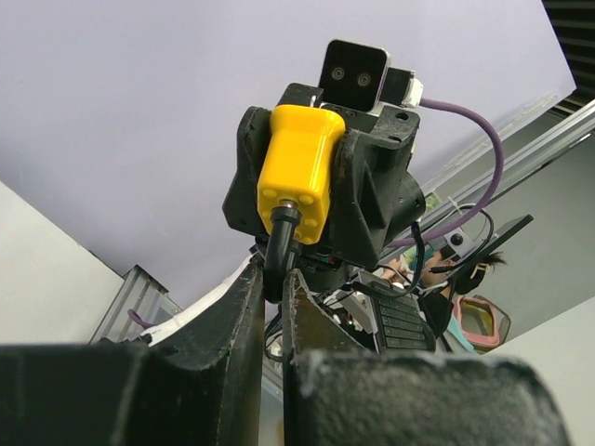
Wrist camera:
camera proximity the surface at [269, 220] vs the surface at [130, 119]	The surface at [269, 220].
the surface at [594, 212] depth from viewpoint	270 cm.
depth reading for the surface at [410, 350]	82 cm.
